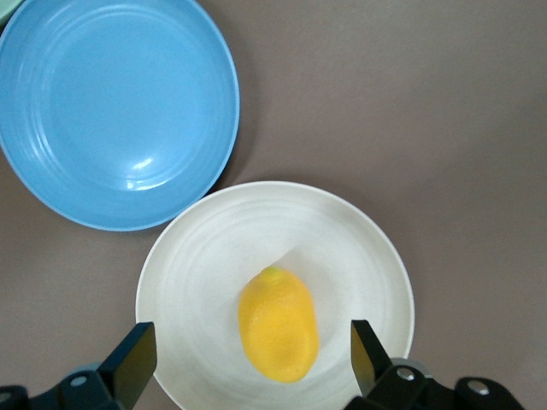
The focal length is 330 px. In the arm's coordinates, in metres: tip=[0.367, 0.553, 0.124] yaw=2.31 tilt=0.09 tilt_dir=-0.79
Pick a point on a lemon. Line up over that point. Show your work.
Lemon: pixel (276, 315)
Where the gripper would land: (271, 270)
Offset right in the image ≈ 0.006 m
Offset up in the image ≈ -0.024 m
Image right, in the arm's axes = (cos(yaw), sin(yaw)) = (cos(2.31), sin(2.31)) = (-0.674, 0.739)
Image up, in the arm's axes = (-sin(yaw), cos(yaw)) = (-0.739, -0.674)
Move = offset right × image right + offset up × image up = 0.006 × (-0.674, 0.739) + (-0.024) × (-0.739, -0.674) = (0.014, 0.021) m
Goal = tip + move = (0.367, 0.553) + (0.014, 0.021) = (0.381, 0.574) m
Length of the move = √(0.014² + 0.021²) = 0.025 m
Lined up already (within 0.02 m)? 0.025 ≥ 0.02, so no
